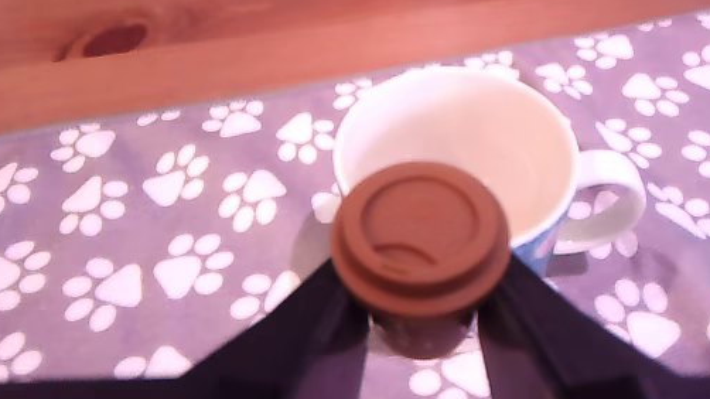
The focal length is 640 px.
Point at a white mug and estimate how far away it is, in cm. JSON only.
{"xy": [484, 123], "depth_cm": 25.0}
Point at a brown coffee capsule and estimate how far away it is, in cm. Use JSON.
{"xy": [422, 253], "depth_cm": 10.6}
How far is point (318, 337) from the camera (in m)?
0.090
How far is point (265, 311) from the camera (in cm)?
26.1
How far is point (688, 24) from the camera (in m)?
0.374
